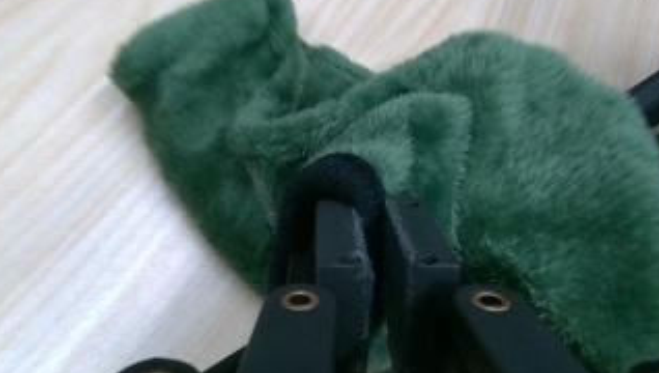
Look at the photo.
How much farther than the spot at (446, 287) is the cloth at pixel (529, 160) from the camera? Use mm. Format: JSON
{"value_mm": 55}
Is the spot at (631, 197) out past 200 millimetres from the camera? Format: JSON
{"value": false}
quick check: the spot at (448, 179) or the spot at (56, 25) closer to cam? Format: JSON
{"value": "spot at (448, 179)"}
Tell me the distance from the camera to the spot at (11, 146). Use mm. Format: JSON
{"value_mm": 160}
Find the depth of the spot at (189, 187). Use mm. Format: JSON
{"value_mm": 159}
